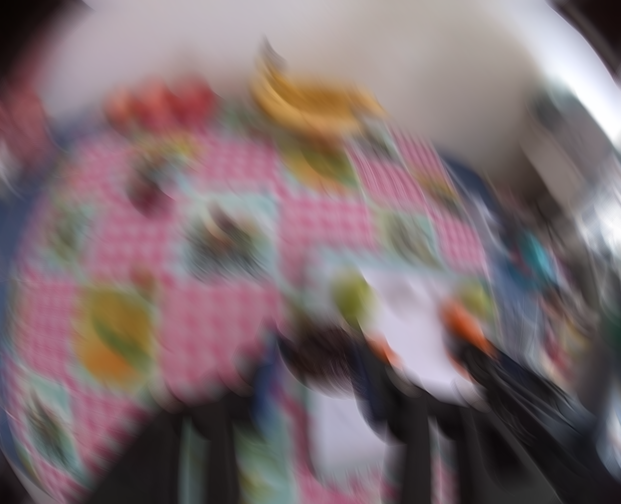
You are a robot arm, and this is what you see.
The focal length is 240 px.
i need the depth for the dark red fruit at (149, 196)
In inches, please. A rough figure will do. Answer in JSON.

{"estimate_in": 8}

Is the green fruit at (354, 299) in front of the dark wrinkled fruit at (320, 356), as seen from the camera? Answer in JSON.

{"estimate": false}

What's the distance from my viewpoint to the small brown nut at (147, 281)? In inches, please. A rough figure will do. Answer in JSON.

{"estimate_in": 7}

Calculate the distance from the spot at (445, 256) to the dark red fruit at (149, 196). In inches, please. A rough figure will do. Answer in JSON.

{"estimate_in": 16}

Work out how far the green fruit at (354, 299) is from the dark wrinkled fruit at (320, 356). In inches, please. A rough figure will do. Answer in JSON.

{"estimate_in": 5}

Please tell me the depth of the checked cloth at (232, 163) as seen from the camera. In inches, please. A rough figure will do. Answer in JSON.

{"estimate_in": 11}

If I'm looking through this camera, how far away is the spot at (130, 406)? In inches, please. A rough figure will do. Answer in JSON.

{"estimate_in": 6}

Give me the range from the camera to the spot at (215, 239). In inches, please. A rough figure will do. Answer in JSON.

{"estimate_in": 10}

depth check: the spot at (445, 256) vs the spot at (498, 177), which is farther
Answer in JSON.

{"estimate": "spot at (498, 177)"}

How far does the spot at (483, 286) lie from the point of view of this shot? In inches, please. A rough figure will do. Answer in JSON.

{"estimate_in": 13}

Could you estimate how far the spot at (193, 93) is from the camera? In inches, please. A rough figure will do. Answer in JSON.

{"estimate_in": 11}

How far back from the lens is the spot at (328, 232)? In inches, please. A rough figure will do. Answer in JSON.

{"estimate_in": 11}

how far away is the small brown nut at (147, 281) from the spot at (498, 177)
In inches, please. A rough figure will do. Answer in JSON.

{"estimate_in": 34}

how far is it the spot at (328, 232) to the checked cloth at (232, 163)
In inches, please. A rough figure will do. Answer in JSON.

{"estimate_in": 7}

